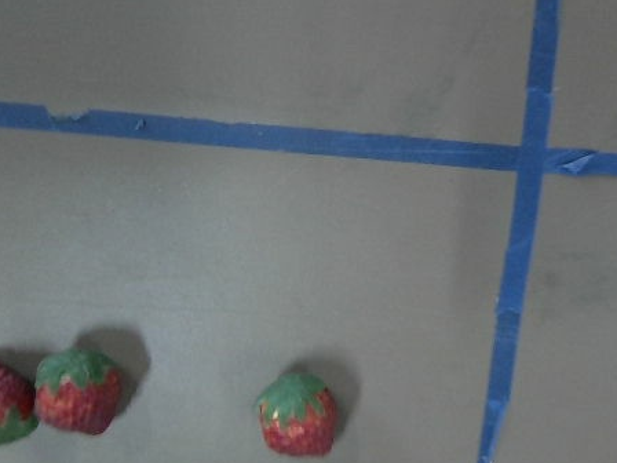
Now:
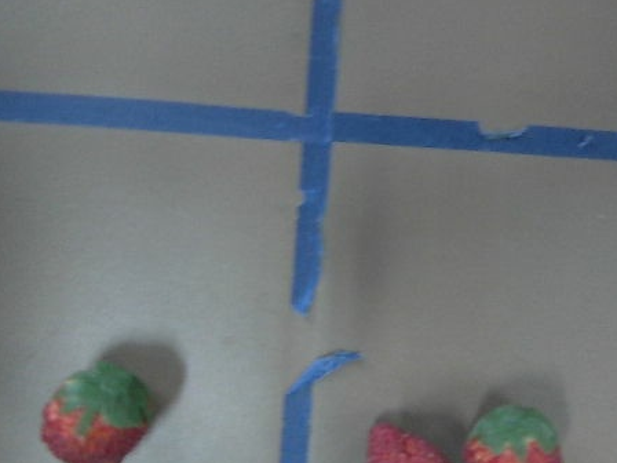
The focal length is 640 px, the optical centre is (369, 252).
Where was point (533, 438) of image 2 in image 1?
[69, 377]
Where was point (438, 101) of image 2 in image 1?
[10, 87]
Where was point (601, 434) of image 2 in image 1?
[177, 376]
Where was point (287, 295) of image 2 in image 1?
out of view
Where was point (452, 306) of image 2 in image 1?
[39, 263]
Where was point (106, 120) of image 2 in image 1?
out of view
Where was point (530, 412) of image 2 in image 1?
[85, 354]
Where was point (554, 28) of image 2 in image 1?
[105, 23]
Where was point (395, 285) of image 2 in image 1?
out of view
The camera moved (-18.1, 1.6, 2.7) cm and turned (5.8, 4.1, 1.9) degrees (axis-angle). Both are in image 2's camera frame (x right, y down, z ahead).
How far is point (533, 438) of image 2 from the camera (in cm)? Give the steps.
Match in image 1: (69, 377)
Lens distortion: small
Without the rotation = (69, 377) rotated by (-5.8, -4.1, -1.9) degrees = (8, 463)
Shift in x = 8 − 533 = -525 px
Pixels from centre = 8 − 369 = -361 px
Depth = (focal length × move right − pixels from centre × move ahead) / shift = (640 × (-18.1) − (-361) × 2.7) / (-525) = (-11584 − (-974.7)) / (-525) = -10609.3 / (-525) = 20.2 cm
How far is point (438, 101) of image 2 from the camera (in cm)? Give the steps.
Match in image 1: (10, 87)
Lens distortion: small
Without the rotation = (10, 87) rotated by (-5.8, -4.1, -1.9) degrees = (-49, 162)
Shift in x = -49 − 438 = -487 px
Pixels from centre = -49 − 369 = -418 px
Depth = (focal length × move right − pixels from centre × move ahead) / shift = (640 × (-18.1) − (-418) × 2.7) / (-487) = (-11584 − (-1128.6)) / (-487) = -10455.4 / (-487) = 21.5 cm
